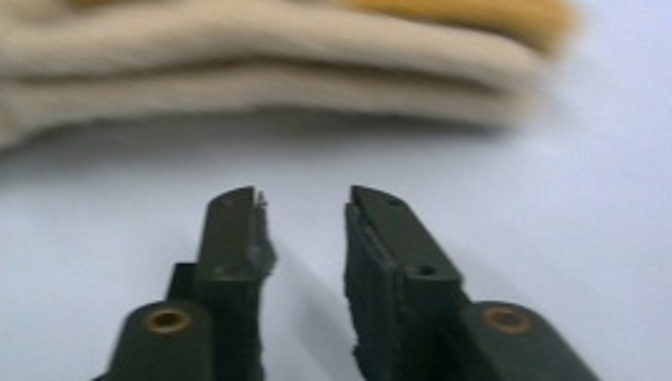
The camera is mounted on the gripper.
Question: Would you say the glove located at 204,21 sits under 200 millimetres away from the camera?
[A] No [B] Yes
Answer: B

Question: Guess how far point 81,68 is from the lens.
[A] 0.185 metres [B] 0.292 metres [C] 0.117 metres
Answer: C

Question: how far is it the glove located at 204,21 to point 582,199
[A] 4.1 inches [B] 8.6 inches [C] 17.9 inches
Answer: A

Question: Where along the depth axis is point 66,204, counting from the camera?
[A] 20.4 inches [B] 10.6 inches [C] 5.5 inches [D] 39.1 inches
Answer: C

